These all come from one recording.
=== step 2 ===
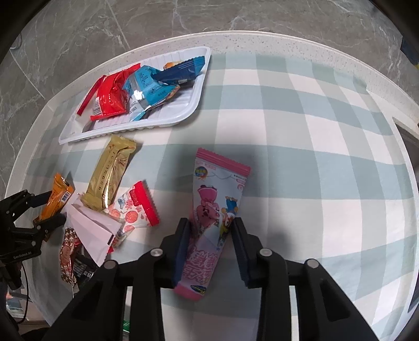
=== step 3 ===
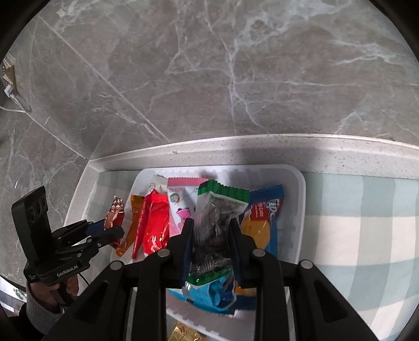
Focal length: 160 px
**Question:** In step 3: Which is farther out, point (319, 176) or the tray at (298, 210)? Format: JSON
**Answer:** {"result": "point (319, 176)"}

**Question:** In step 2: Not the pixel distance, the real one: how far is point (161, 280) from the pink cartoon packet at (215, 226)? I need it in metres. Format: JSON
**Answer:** {"result_m": 0.058}

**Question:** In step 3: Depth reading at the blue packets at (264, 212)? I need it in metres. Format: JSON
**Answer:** {"result_m": 0.148}

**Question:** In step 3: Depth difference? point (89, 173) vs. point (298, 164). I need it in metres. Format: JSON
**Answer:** {"result_m": 0.305}

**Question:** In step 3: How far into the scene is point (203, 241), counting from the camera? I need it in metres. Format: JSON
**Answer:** {"result_m": 0.099}

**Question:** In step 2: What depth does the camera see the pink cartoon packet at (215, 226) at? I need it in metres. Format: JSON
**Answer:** {"result_m": 0.111}

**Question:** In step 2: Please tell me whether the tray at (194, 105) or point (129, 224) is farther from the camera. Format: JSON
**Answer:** {"result": "tray at (194, 105)"}

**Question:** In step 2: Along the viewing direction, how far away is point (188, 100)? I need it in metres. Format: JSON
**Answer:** {"result_m": 0.195}

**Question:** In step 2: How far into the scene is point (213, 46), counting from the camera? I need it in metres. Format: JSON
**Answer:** {"result_m": 0.219}

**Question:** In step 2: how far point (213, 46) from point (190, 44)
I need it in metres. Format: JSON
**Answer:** {"result_m": 0.042}

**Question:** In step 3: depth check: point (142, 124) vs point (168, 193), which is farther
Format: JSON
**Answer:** {"result": "point (142, 124)"}

